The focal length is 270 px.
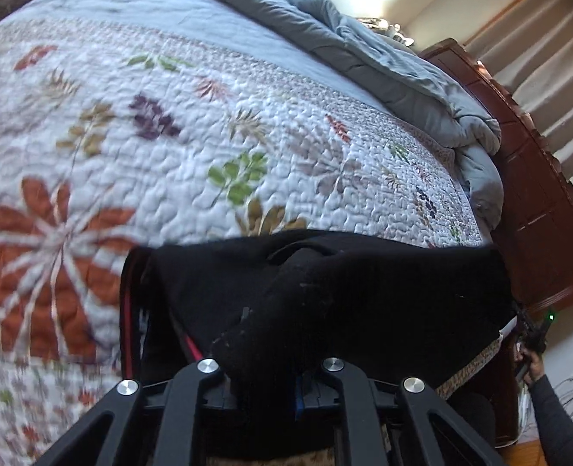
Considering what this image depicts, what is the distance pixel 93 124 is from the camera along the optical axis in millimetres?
201

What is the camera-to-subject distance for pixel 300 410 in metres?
0.06

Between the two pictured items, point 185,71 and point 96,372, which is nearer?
point 96,372

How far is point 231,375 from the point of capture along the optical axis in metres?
0.08

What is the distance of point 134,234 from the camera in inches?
7.20

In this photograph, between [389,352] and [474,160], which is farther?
[474,160]

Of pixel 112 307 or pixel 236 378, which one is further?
pixel 112 307

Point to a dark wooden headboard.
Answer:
[537, 220]

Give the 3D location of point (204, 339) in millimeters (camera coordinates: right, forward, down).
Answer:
(-41, 123, 55)

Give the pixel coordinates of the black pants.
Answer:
(377, 294)

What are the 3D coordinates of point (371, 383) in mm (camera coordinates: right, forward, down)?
(27, 70, 47)

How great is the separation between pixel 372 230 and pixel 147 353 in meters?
0.33

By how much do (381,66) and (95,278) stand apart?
3.284 feet

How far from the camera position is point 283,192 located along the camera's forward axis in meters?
0.31

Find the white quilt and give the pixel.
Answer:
(183, 134)

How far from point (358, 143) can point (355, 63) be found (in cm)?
50.7

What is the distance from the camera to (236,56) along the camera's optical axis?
0.48 meters

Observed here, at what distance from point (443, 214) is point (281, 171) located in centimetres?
51.6

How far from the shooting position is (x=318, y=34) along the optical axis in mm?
750

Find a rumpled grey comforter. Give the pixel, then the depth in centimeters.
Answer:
[377,60], 76.1 centimeters

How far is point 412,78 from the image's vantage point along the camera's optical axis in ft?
2.50
